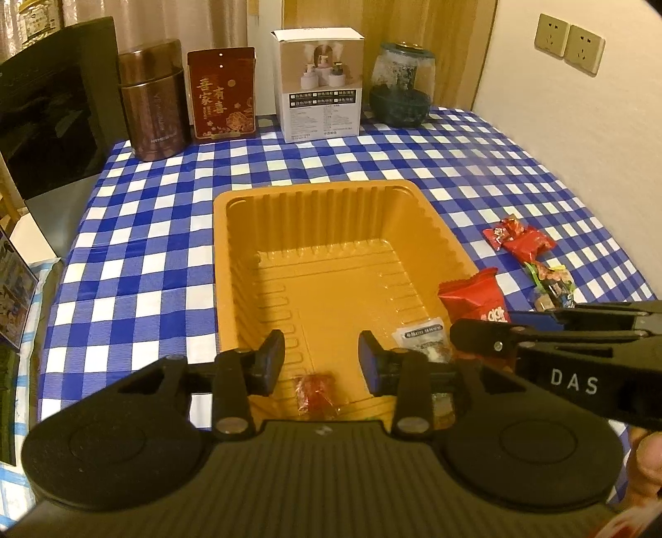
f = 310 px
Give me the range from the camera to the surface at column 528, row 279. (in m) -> around 0.320 meters
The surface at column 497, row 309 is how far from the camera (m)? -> around 0.163 meters
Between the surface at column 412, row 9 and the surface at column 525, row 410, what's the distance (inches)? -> around 28.0 inches
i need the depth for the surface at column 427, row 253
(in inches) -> around 11.8 inches
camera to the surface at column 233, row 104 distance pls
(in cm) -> around 44.9 centimeters
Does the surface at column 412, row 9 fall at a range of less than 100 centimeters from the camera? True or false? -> true
